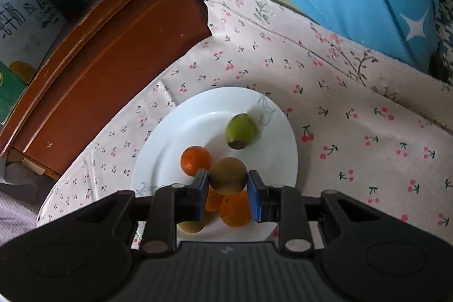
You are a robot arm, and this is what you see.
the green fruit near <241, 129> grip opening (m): 0.032
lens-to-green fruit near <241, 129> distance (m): 0.233
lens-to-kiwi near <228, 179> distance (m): 0.139
